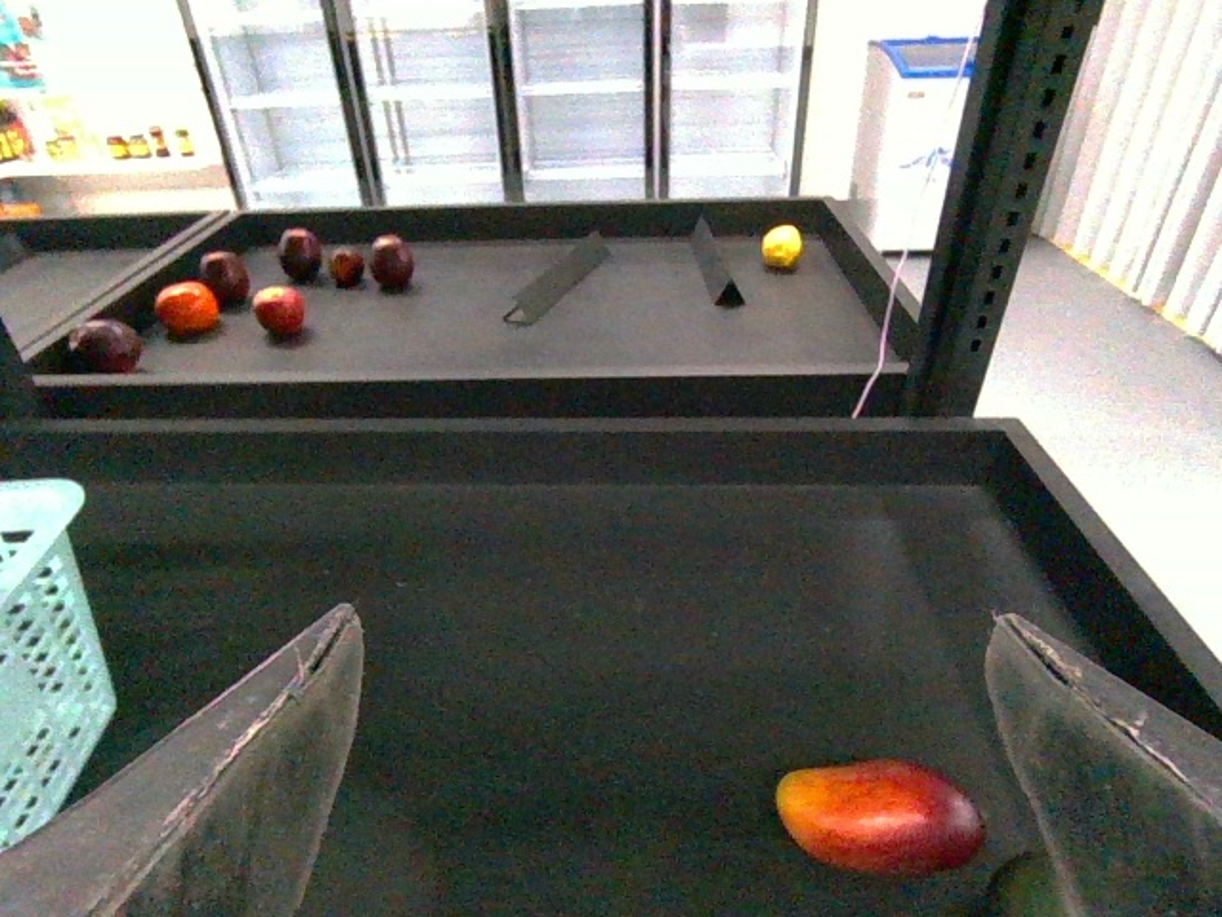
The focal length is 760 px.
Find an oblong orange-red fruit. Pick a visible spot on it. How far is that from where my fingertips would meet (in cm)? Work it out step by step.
Where the fingertips would meet: pixel (671, 638), depth ≈ 10.0 cm
Oblong orange-red fruit: pixel (881, 818), depth ≈ 45.5 cm
Ahead = object depth − fingertip depth = 45.5 − 10.0 = 35.5 cm
Right of the fingertips ≈ 15.5 cm
Down from the fingertips ≈ 18.9 cm
Straight-line distance = √(ahead² + right² + down²) = √(35.5² + 15.5² + 18.9²) = 43.1 cm
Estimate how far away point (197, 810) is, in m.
0.065
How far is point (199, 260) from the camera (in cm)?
139.6
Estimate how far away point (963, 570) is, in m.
0.722
